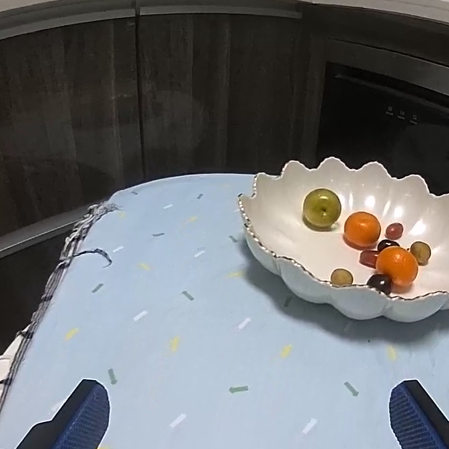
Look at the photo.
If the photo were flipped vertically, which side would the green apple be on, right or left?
Right
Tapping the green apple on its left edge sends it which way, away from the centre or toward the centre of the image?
Away from the centre
